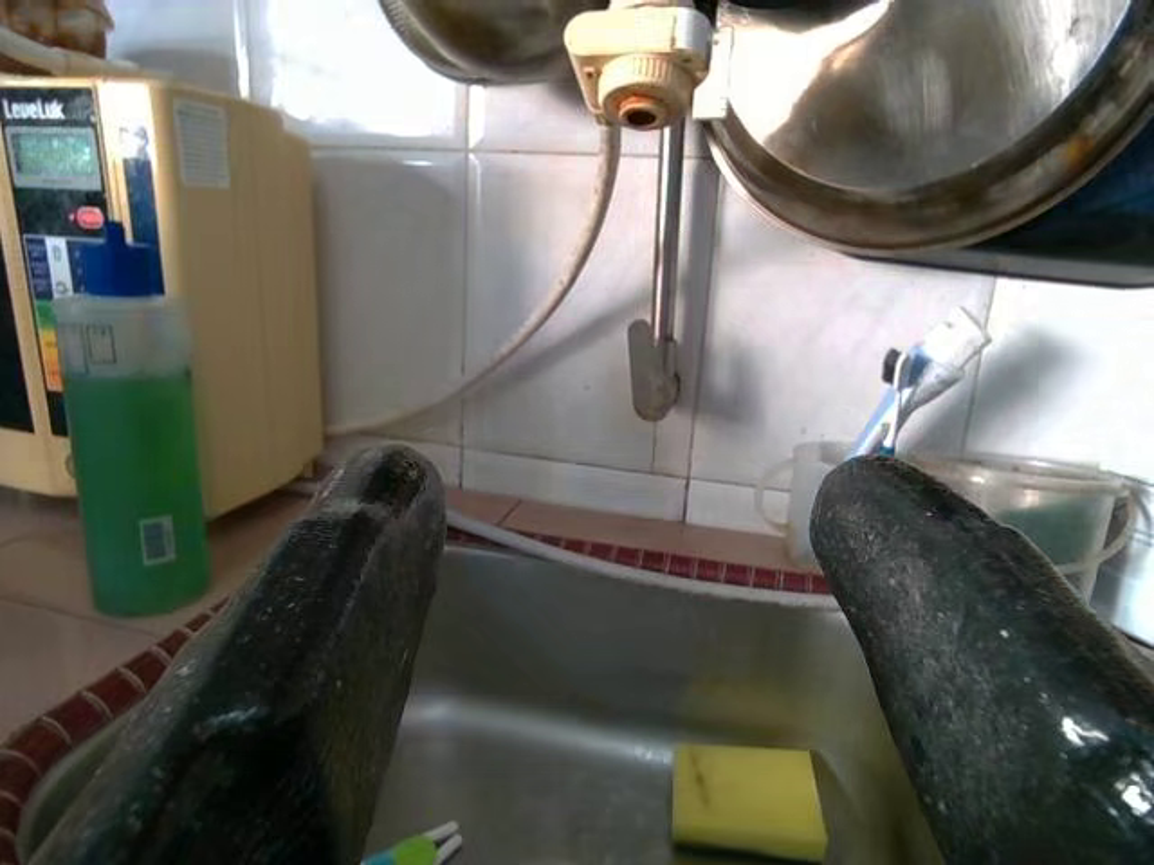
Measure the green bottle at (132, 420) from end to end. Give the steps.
Actual size ≈ 21.0 cm
Edge pixels: (108, 222), (156, 612)
Apparent size = √((156 - 108)² + (612 - 222)²) = 393 px
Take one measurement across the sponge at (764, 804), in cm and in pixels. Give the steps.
Actual size ≈ 9.6 cm
Edge pixels: (670, 798), (821, 808)
Apparent size = √((821 - 670)² + (808 - 798)²) = 151 px
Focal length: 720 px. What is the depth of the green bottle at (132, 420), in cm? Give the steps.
Distance = focal length × actual size / apparent size = 720 × 21.0 / 393 = 38.5 cm
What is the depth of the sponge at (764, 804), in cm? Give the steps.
Distance = focal length × actual size / apparent size = 720 × 9.6 / 151 = 45.8 cm
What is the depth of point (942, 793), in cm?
7.1
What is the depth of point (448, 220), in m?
0.57
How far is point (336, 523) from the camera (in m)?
0.07
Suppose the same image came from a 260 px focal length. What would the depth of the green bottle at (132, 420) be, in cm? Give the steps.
Distance = focal length × actual size / apparent size = 260 × 21.0 / 393 = 13.9 cm
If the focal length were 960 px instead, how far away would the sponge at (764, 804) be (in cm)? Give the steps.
Distance = focal length × actual size / apparent size = 960 × 9.6 / 151 = 61.0 cm
